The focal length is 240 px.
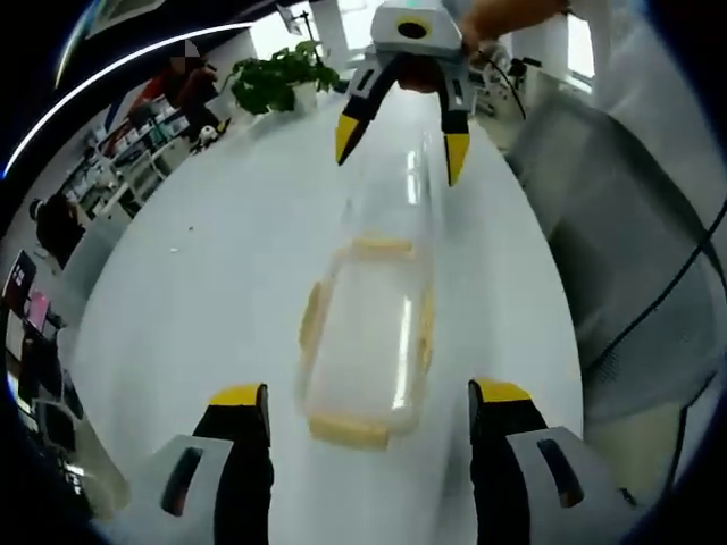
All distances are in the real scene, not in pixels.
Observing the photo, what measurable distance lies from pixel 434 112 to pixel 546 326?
568mm

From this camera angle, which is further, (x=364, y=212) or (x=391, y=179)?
(x=391, y=179)

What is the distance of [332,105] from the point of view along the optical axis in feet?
2.218

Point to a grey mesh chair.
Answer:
[618, 250]

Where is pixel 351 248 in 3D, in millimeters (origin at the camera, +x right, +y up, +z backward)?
(-21, 30, -277)

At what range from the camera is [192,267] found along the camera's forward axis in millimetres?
315

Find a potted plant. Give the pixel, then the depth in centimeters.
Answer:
[278, 76], 49.9 centimeters

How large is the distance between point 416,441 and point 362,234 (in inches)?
8.96

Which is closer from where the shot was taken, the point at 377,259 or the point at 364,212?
the point at 377,259

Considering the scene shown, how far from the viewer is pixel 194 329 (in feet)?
0.809

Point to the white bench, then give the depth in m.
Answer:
(216, 295), 0.272 m

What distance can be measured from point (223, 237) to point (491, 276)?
0.387 metres

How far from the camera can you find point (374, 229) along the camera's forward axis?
0.949ft

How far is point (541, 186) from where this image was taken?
0.294m

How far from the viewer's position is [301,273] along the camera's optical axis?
269 millimetres

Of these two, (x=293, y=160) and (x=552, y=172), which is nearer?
(x=552, y=172)

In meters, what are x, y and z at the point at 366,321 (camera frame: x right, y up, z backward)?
(-0.003, -0.045, -0.223)

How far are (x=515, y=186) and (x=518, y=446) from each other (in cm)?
36.1

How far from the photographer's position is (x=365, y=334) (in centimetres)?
21.6

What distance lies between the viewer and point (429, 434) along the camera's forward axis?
15.7 cm
